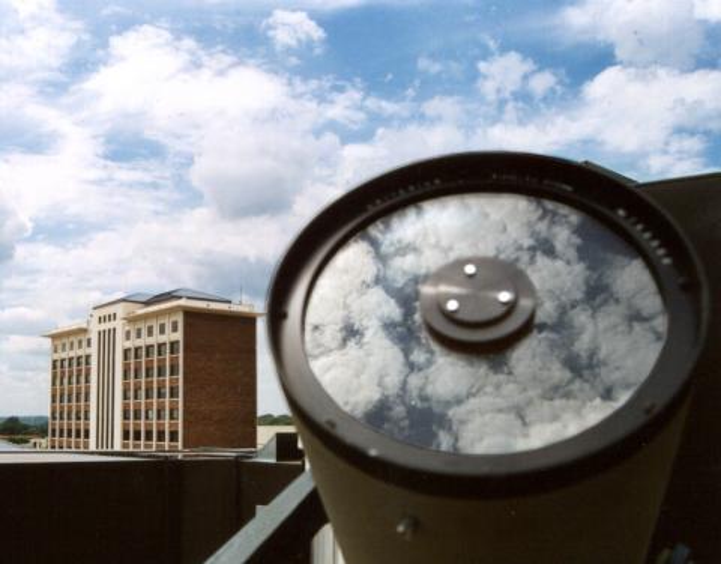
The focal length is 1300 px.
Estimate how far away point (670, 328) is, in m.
1.307
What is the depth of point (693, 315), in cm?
130.7
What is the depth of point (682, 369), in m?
1.305
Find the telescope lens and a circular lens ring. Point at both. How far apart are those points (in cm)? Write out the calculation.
Telescope lens: pixel (478, 307), depth ≈ 130.9 cm
Circular lens ring: pixel (493, 179), depth ≈ 131.4 cm
Difference in the image plane ≈ 13.0 cm
Depth difference = 131.4 - 130.9 = 0.5 cm
Distance = √(difference in the image plane² + depth difference²) = √(13.0² + 0.5²) = 13.0 cm
